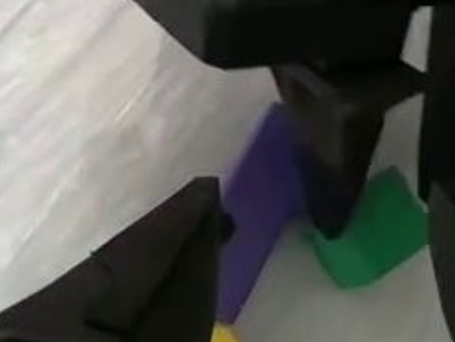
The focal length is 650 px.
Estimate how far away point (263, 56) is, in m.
0.143
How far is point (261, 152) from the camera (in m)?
0.236
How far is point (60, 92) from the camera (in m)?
0.237
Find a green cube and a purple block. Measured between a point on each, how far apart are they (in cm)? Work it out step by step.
Green cube: pixel (372, 231), depth ≈ 22.3 cm
Purple block: pixel (253, 231), depth ≈ 22.5 cm
Gap in the image plane ≈ 4.1 cm
Depth gap = 22.5 - 22.3 = 0.2 cm
Straight-line distance = √(gap in the image plane² + depth gap²) = √(4.1² + 0.2²) = 4.1 cm
